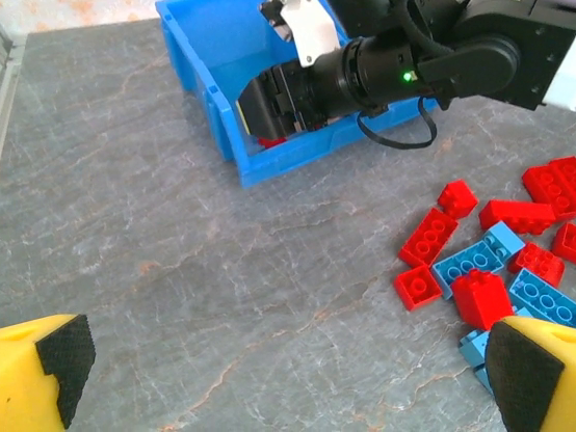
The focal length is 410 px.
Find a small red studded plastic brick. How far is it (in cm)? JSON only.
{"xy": [418, 289], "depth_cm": 38.9}
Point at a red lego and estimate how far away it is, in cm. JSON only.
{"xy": [425, 244], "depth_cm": 40.9}
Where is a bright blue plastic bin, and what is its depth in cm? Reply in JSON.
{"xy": [221, 43], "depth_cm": 56.2}
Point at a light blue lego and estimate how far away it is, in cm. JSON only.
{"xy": [531, 292], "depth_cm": 38.7}
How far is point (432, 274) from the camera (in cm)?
39.6
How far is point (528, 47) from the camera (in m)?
0.230
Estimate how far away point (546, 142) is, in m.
0.515
